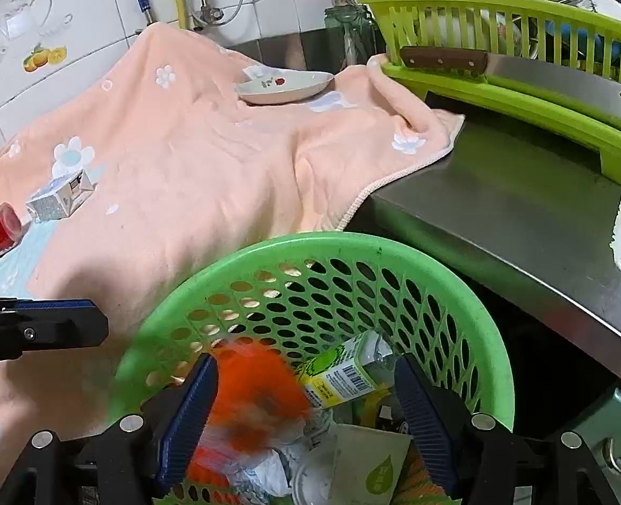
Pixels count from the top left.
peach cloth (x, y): <197, 168>
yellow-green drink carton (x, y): <348, 374>
